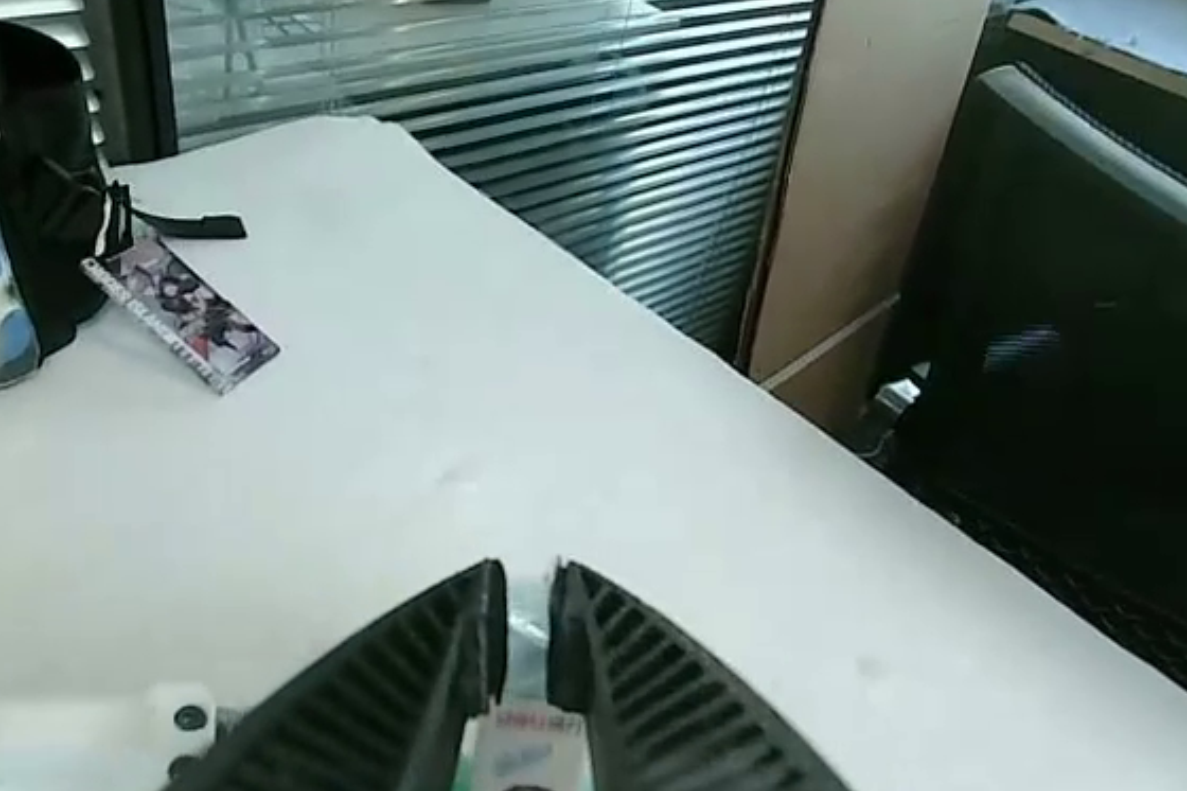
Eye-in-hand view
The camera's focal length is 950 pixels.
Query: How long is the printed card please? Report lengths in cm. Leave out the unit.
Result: 9.4
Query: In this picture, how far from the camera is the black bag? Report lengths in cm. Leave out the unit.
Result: 45.3
